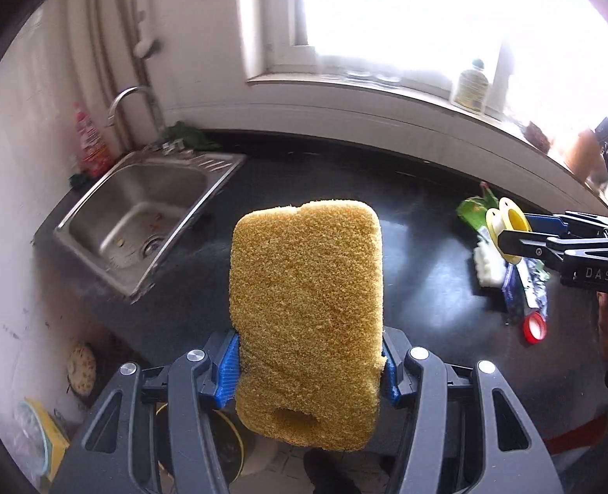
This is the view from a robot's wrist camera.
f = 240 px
(1) Please tell me the depth of point (210, 89) as seen from the camera. In centimetres, please.
Solution: Maybe 43.4 centimetres.
(2) Say which is more distant from the camera: point (389, 276) or point (452, 151).
Solution: That would be point (452, 151).
(3) Point (220, 71) and point (390, 335): which one is nearer to the camera?
Solution: That would be point (390, 335).
(4) Can you measure point (389, 276) to point (220, 71) in centimetres?
Solution: It's about 51.9 centimetres.
(5) What distance is point (494, 291) from the camera at in centimetres?
Solution: It's roughly 29.5 centimetres from the lens.
(6) Is distance camera to point (228, 345) smaller than 10 centimetres?
Solution: Yep
(7) Say how far point (494, 291) is from point (210, 89). In centimetres, please.
Solution: 69.7 centimetres
(8) how far between point (452, 151) and point (390, 335)
In centimetres, please.
Solution: Approximately 44.3 centimetres.
